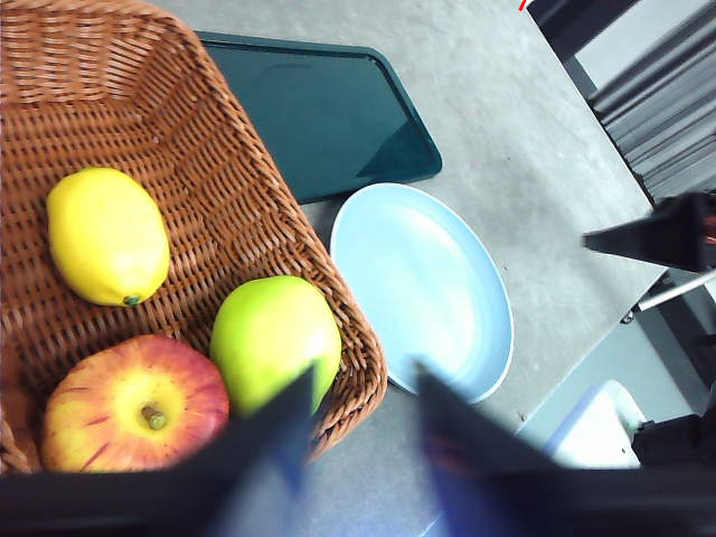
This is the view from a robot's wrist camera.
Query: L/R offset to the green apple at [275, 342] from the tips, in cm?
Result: 4.5 left
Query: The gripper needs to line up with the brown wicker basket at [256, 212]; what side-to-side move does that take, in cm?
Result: 7.1 left
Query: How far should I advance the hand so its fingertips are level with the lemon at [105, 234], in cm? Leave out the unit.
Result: 12.1
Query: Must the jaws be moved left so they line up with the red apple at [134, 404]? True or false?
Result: true
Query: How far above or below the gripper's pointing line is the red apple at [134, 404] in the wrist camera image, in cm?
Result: 5.3 down
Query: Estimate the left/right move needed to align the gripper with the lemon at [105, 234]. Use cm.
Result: 12.5 left
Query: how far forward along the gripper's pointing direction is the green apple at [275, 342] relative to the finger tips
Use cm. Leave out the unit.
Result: 10.8
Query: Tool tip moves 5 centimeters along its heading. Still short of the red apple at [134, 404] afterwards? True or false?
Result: true
